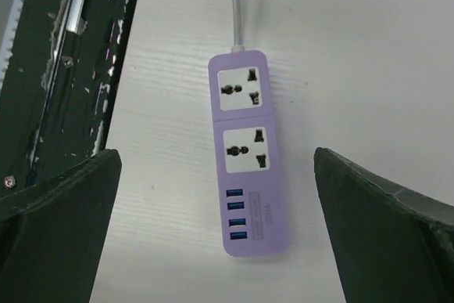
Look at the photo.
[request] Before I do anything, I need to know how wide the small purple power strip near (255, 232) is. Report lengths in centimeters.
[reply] Approximately 4.8 cm.
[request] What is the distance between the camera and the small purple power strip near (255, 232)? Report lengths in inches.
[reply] Roughly 9.8 in from the viewpoint.
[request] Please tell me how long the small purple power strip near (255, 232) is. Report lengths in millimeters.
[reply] That's around 157 mm.
